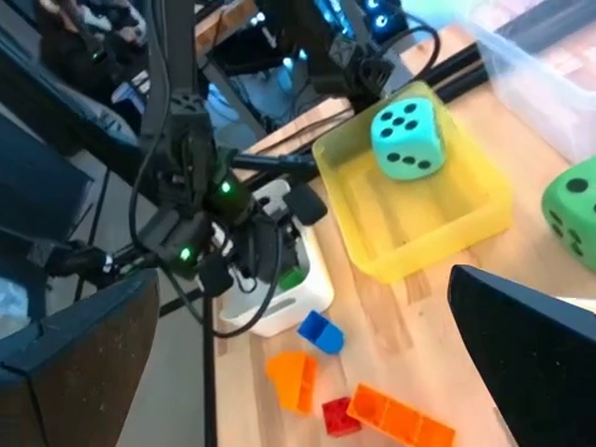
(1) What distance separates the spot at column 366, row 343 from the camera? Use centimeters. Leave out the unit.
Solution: 48.0
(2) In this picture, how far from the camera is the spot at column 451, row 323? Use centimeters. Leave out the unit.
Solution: 44.4
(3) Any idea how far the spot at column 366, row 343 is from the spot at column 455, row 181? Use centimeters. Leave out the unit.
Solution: 24.0
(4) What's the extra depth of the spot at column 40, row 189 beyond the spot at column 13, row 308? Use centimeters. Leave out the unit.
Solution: 60.8
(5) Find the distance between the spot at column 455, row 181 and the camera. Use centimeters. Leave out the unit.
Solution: 54.1
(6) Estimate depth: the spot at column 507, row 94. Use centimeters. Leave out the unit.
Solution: 53.3
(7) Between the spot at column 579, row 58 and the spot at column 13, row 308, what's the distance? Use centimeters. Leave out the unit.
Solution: 280.9
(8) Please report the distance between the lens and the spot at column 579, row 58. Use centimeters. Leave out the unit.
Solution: 55.0
